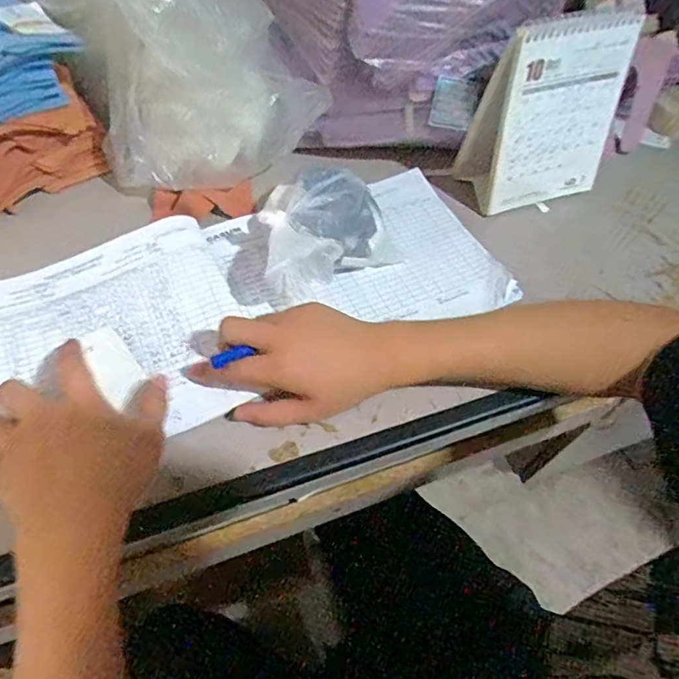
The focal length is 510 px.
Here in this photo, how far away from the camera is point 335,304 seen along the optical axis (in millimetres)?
493

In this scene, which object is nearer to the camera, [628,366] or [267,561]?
[628,366]

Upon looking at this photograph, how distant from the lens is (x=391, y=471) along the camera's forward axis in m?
0.516

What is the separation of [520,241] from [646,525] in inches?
38.15

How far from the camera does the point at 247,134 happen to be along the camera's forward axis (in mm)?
536

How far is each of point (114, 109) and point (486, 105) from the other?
0.374 meters

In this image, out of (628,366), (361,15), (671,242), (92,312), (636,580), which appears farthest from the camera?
(671,242)

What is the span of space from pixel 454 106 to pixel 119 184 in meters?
0.376

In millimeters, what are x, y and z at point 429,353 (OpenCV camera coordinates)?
(74, 12, 416)

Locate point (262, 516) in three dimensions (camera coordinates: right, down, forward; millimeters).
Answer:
(-73, 170, 486)

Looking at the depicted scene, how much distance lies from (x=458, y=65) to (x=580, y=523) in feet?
3.548

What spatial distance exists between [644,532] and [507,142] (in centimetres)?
106.1

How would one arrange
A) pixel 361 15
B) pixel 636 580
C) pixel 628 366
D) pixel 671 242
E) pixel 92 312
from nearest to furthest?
pixel 636 580 → pixel 628 366 → pixel 92 312 → pixel 361 15 → pixel 671 242

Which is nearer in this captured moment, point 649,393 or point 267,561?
point 649,393

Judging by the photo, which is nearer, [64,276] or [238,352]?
[238,352]

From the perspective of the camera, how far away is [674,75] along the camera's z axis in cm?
78.1

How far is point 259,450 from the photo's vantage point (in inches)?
16.14

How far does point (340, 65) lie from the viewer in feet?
1.764

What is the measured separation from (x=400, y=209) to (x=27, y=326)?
0.388 m

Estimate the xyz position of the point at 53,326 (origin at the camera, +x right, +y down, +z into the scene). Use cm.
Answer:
(-25.3, -1.1, 45.4)

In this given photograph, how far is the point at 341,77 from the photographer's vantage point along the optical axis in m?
0.542

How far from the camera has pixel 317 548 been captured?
66.1cm

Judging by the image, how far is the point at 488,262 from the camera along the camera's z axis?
1.750 feet
